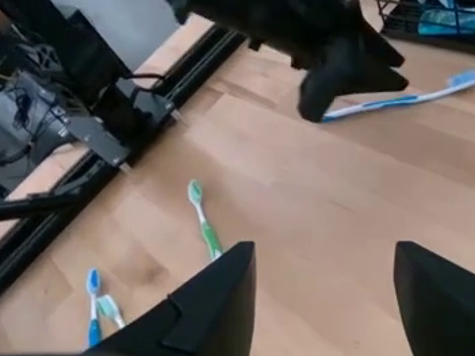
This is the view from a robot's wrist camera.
- Reading the picture like a line of English text, which of the green toothbrush @ (196, 194) or the blue-and-white toothbrush @ (460, 81) would you reach last?
- The blue-and-white toothbrush.
- Sliding the blue-and-white toothbrush @ (460, 81) toward the green toothbrush @ (196, 194)? Push it right or left, as the camera sees it?
- Left.
